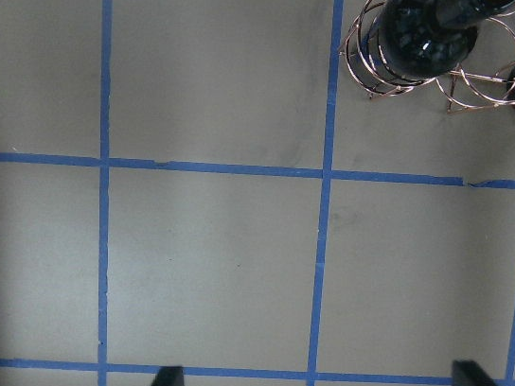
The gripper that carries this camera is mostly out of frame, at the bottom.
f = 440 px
Q1. Can you tell me how I should move the hand, sideways, vertically and forward or back, to get to the wine near (x=424, y=30) in centimeters? Roughly is fine. Digits only. Positive means right and down and forward.
A1. +8, -17, +15

